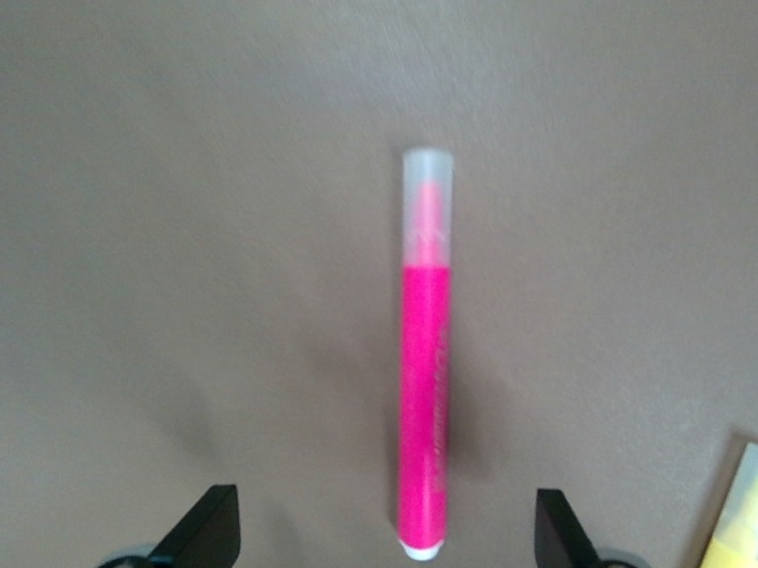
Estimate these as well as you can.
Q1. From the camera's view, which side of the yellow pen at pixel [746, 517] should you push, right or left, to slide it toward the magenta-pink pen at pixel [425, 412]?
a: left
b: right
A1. b

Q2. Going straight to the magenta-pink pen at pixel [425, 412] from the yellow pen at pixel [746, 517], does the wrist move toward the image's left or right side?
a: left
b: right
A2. a

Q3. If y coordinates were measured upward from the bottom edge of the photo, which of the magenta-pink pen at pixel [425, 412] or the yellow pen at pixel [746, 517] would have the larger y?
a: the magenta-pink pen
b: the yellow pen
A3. a

